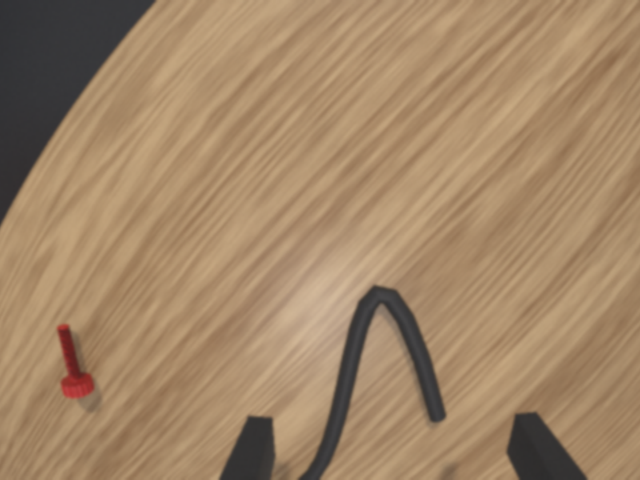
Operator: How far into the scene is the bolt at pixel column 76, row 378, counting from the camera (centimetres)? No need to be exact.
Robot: Relative to the camera, the bolt at pixel column 76, row 378 sits at a depth of 15 centimetres.
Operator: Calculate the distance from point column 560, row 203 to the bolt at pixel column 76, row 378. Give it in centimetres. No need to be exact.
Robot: Taking depth into account, point column 560, row 203 and the bolt at pixel column 76, row 378 are 20 centimetres apart.
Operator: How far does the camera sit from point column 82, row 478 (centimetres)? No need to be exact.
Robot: From the viewpoint of this photo, point column 82, row 478 is 17 centimetres away.
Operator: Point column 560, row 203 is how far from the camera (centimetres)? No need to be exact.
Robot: The depth of point column 560, row 203 is 14 centimetres.
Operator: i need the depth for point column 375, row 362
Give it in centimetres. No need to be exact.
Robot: The estimated depth of point column 375, row 362 from the camera is 15 centimetres.
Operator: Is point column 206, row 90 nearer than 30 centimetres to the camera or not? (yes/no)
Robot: Yes.
